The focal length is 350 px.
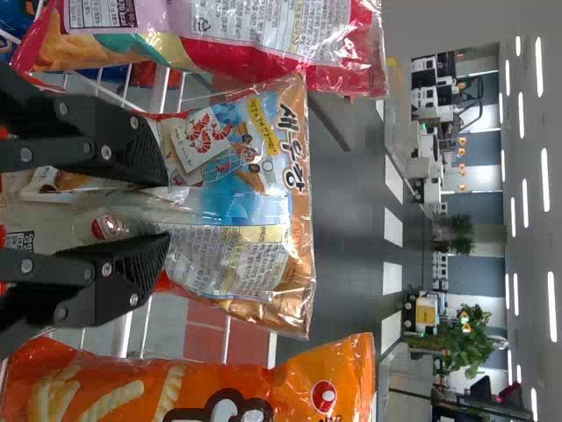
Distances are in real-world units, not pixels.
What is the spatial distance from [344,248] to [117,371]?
3.994m

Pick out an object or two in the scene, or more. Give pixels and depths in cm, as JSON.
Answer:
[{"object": "shrimp snack bag", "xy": [250, 199], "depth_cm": 17.1}]

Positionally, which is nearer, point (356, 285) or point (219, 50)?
point (219, 50)

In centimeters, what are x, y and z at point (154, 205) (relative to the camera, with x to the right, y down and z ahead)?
(-6.3, -0.2, 16.6)

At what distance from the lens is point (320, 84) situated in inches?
8.85

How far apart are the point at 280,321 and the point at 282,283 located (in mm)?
20

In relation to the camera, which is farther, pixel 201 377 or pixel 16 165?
pixel 201 377

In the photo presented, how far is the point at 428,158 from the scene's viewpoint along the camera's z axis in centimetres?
707.6

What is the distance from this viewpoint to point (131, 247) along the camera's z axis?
5.67 inches

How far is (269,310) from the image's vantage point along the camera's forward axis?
0.177 metres

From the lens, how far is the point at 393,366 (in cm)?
552.1

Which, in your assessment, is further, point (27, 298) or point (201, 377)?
point (201, 377)

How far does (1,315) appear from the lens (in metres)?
0.103

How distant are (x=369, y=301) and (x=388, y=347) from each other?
1.368m

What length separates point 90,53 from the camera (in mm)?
214

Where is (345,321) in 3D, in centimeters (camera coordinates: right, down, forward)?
(71.1, 132.1, 405.7)

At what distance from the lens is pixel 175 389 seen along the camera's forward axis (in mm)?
180
